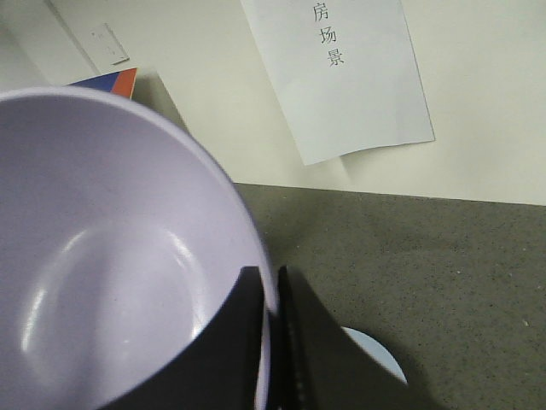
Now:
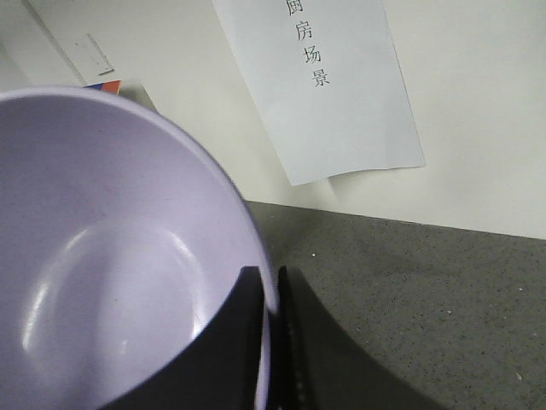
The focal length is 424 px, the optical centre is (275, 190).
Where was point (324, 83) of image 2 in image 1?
[339, 62]
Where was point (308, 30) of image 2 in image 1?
[325, 11]
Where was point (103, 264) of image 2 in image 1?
moved
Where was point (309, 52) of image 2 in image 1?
[325, 32]
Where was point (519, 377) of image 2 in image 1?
[526, 324]
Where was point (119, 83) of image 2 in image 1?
[135, 70]
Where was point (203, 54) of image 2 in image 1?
[220, 39]
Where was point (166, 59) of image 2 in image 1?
[183, 46]
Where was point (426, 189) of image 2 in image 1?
[434, 163]
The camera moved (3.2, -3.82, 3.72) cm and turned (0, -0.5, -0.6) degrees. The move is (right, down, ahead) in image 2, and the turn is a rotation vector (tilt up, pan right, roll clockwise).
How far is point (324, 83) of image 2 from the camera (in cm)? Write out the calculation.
In image 1: (339, 62)
Lens distortion: small
Without the rotation = (339, 62) rotated by (0, 0.5, 0.6) degrees = (344, 63)
Parallax in x = 344 - 324 = 20 px
Pixels from centre = 344 - 275 = 69 px
Depth = (focal length * move right - pixels from centre * move ahead) / parallax = (424 * 3.2 - 69 * 3.72) / 20 = (1356.8 - 256.68) / 20 = 1100.12 / 20 = 55.0 cm
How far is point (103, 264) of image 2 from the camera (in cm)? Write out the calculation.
In image 1: it moved, so can't triangulate
Depth ≈ 16.4 cm
